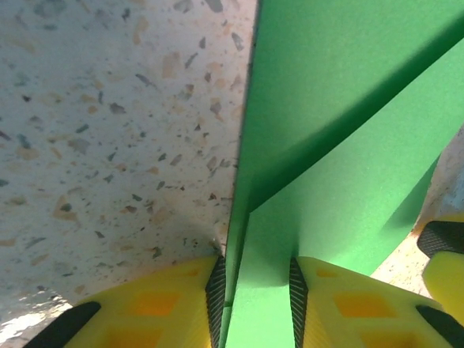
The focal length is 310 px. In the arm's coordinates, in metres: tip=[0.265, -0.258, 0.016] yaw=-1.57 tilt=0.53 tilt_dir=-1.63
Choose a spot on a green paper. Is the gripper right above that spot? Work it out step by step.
Green paper: at (329, 217)
Spot straight below the gripper: (252, 264)
Gap right in the image: about 0.027 m
Gap up in the image: about 0.010 m
Image right, in the arm's axes = (cos(yaw), sin(yaw)) = (cos(-1.57), sin(-1.57)) = (0.001, -1.000)
Image up, in the arm's axes = (-sin(yaw), cos(yaw)) = (1.000, 0.001)
Move = gap right * image right + gap up * image up = 0.027 * (0.001, -1.000) + 0.010 * (1.000, 0.001) = (0.010, -0.027) m
Goal = tip + move = (0.265, -0.258) + (0.010, -0.027) = (0.275, -0.285) m
Length of the move = sqrt(0.010^2 + (-0.027)^2) = 0.029 m
Lined up (within 0.02 m)? 0.029 >= 0.02, so no
